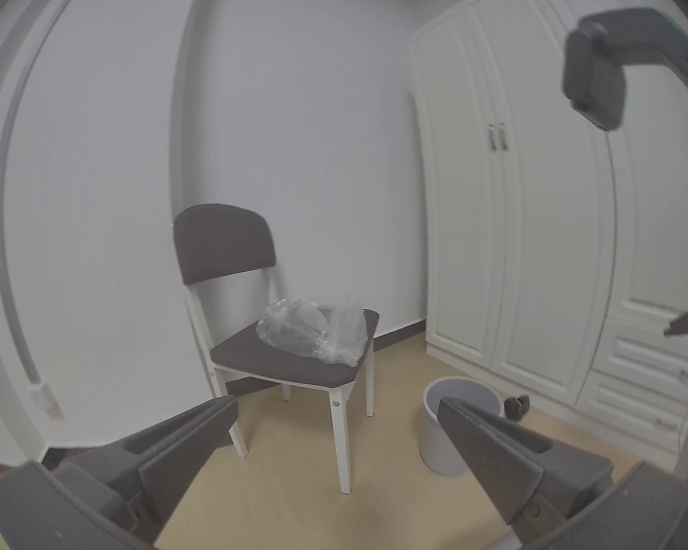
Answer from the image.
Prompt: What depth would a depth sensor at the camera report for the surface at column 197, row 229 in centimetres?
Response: 48.0

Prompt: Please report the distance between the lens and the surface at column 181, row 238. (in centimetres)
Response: 44.0

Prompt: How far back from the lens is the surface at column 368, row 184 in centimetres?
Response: 110.3

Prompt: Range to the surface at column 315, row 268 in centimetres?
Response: 101.5

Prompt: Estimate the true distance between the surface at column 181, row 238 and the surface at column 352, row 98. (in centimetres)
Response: 108.7

